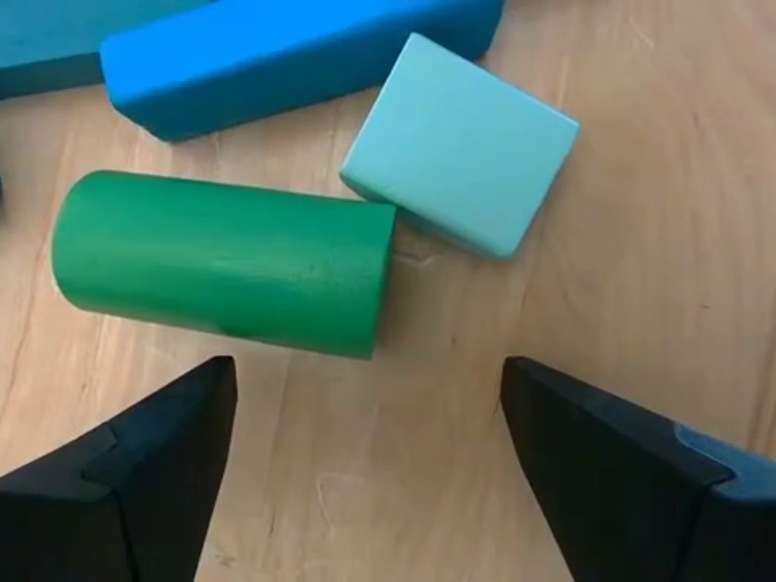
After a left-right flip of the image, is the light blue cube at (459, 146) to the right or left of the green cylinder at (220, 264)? Left
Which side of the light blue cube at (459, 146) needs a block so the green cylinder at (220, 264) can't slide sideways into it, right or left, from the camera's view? Left
